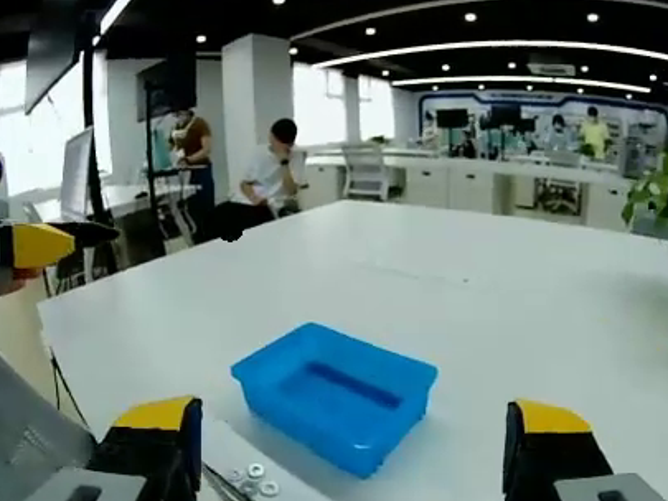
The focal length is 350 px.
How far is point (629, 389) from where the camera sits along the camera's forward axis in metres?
0.269

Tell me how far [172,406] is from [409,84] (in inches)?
245.46

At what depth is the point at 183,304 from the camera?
57.0 centimetres

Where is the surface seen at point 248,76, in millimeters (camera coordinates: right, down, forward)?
(-1066, -2100, 3767)

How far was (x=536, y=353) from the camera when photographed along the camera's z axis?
14.88 inches

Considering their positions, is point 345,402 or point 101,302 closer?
point 345,402

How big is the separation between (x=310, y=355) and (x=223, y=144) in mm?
4781

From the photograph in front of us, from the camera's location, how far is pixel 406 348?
0.426 metres

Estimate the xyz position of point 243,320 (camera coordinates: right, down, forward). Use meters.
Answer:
(-0.140, 0.108, 0.518)

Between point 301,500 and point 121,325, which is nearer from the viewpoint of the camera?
point 301,500

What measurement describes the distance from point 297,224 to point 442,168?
6.679 feet

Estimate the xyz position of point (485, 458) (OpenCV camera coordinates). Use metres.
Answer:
(0.130, 0.186, 0.245)

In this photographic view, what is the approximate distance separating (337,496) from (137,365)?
1.035ft

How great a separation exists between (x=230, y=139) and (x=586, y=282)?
14.475ft

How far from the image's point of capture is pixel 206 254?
83.1 cm

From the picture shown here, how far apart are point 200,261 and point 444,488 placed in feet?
2.331

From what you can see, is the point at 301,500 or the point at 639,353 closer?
the point at 301,500

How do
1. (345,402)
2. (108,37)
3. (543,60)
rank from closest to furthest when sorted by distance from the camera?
(345,402), (108,37), (543,60)

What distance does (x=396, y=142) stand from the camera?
18.518 ft

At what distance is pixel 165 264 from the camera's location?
30.48 inches

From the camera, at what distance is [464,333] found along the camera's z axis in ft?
1.456

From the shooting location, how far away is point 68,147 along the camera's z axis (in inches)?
30.86

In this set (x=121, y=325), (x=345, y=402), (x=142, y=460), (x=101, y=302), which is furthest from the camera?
(x=101, y=302)
